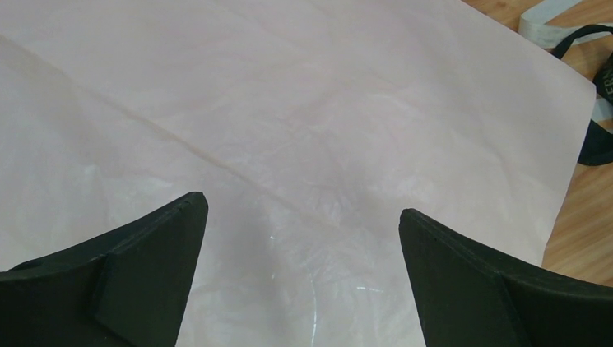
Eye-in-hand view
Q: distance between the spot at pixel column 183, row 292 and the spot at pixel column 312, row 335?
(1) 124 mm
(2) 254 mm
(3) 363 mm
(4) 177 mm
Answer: 4
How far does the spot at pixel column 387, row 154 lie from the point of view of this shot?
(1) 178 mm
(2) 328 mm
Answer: 2
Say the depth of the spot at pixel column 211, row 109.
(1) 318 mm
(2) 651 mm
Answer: 1
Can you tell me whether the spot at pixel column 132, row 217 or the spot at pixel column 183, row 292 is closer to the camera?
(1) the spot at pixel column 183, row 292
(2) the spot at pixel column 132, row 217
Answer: 1
